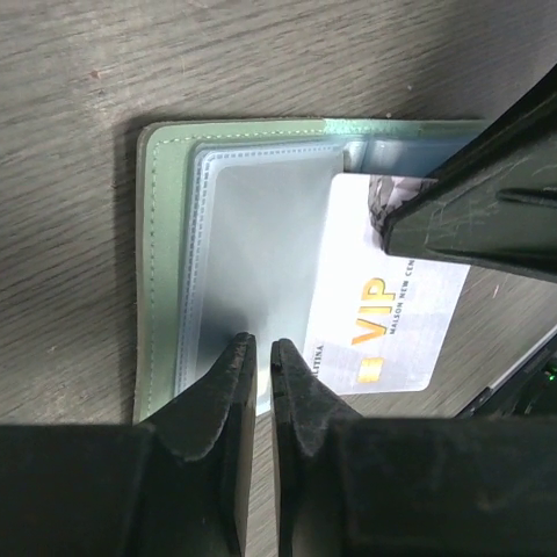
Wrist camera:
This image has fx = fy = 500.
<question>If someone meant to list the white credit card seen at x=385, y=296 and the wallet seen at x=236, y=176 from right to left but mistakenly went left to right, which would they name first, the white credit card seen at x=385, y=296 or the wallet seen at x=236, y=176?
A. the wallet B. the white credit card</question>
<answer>A</answer>
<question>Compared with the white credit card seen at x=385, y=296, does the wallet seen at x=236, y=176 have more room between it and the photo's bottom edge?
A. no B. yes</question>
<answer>B</answer>
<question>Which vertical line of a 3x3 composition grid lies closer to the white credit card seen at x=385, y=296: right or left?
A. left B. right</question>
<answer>B</answer>
